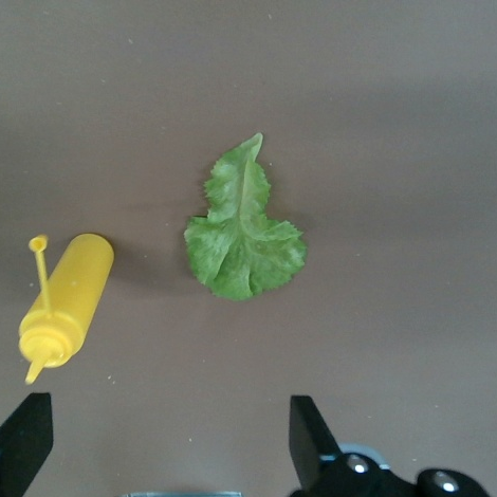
Q1. If every pixel's x is replaced by the image width minus x, which side of the green lettuce leaf does the yellow squeeze bottle at <67, 307> land on, left or right?
A1. Right

Q2. If the yellow squeeze bottle at <67, 307> should be pushed away from the green lettuce leaf, do the fingers go on its left or right side in the camera image?
A2. Right

